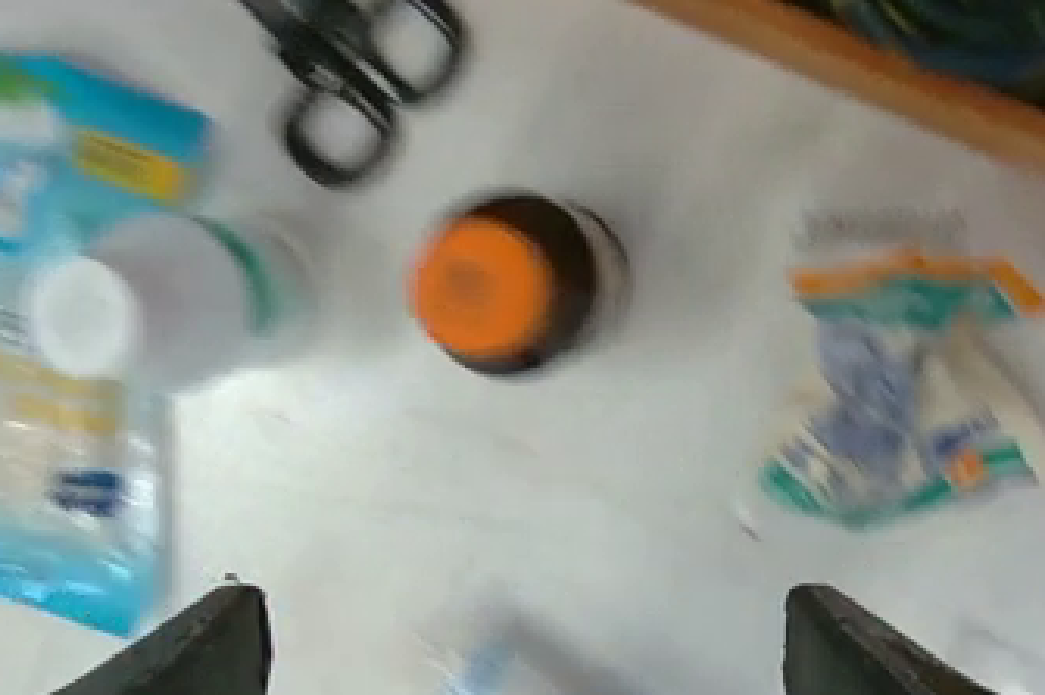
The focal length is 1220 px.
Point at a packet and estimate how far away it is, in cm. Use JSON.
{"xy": [903, 422], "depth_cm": 31.1}
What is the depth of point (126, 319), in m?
0.27
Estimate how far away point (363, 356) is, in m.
0.36
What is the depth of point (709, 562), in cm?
35.5
